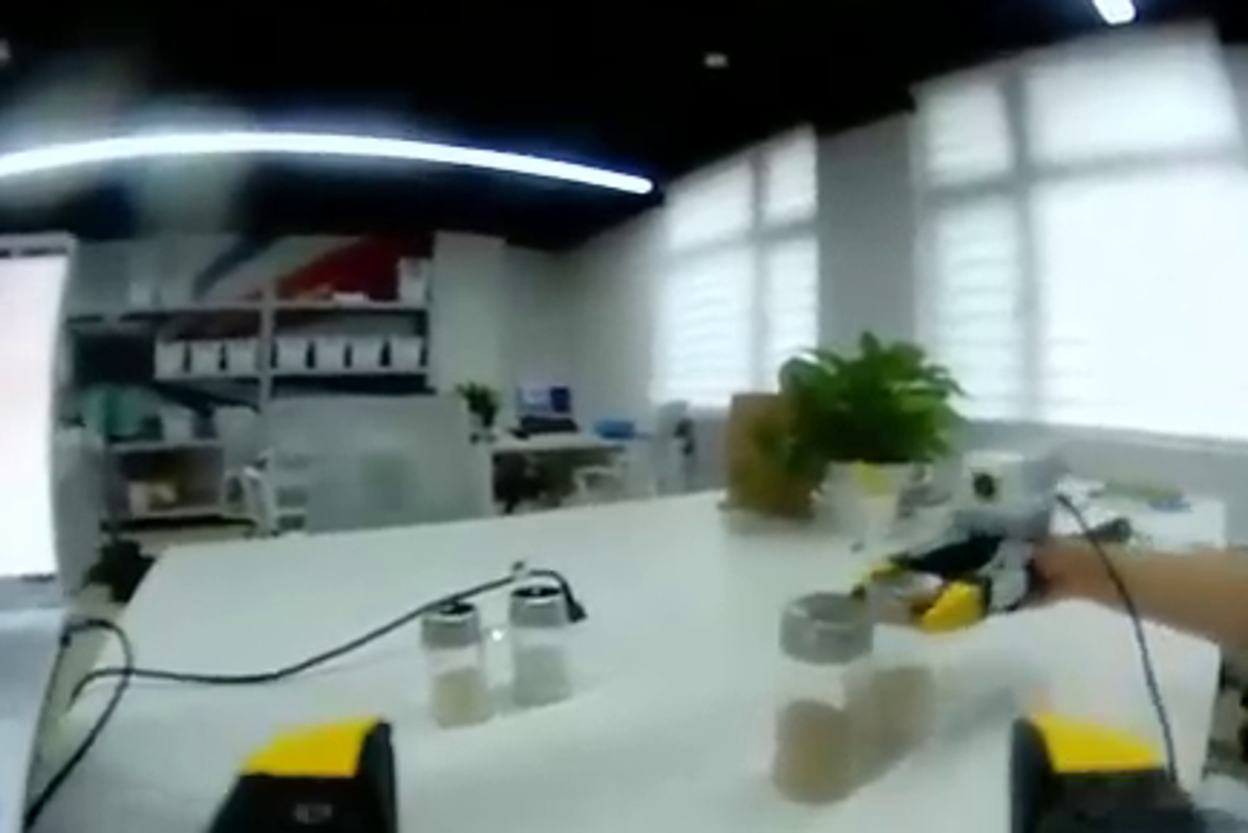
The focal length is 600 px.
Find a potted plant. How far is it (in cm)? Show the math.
Location: (871, 413)
Edge pixels: (808, 480), (916, 345)
Apparent size = √((916 - 808)² + (480 - 345)²) = 173 px
True size ≈ 32.4 cm
Distance from the camera = focal length · true size / apparent size = 600 · 32.4 / 173 = 112.4 cm
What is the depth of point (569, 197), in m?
5.194
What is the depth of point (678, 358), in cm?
433.9
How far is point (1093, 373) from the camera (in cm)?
209.7
